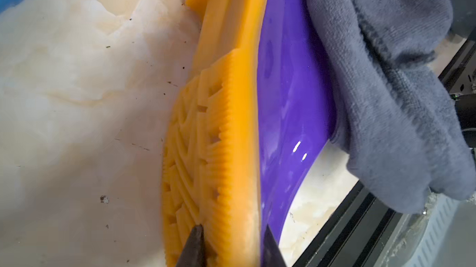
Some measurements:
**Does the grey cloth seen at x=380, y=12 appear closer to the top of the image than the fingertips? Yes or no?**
Yes.

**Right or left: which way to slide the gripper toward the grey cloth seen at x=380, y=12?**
right

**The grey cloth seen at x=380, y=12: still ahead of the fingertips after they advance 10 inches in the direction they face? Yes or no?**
No.

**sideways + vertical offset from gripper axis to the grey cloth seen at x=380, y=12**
Right: 4.4 inches, up: 2.8 inches.

